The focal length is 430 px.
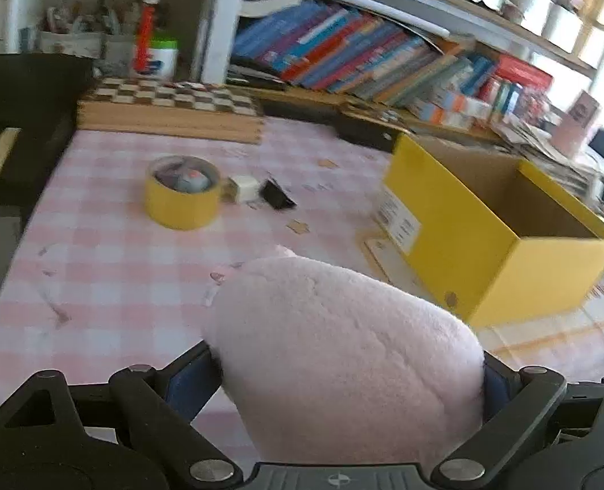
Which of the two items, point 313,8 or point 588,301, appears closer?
point 588,301

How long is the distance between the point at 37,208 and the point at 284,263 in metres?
0.38

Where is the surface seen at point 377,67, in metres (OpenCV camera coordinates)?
(0.155, -0.377, 0.841)

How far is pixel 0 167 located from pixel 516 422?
1.777 feet

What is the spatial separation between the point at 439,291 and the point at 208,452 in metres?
0.39

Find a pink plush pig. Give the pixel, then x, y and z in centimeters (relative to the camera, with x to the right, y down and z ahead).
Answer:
(346, 352), at (1.2, 2.8, 10.9)

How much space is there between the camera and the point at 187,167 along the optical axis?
0.44 metres

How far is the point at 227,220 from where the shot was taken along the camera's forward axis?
453mm

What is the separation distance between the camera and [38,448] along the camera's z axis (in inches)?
2.34

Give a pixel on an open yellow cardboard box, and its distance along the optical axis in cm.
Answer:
[494, 232], 34.9 cm

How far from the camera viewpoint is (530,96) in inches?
35.95

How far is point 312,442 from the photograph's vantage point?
106 millimetres

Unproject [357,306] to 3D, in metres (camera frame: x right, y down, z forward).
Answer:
(0.015, 0.017, 0.116)

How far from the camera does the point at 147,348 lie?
0.29 metres

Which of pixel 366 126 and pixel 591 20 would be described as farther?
pixel 591 20

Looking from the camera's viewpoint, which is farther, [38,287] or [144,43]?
[144,43]

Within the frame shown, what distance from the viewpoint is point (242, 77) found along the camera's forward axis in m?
0.75

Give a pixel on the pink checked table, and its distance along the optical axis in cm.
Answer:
(124,255), 36.8 cm

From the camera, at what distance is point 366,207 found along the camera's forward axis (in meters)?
0.56

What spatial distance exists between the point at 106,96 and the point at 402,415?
0.61m
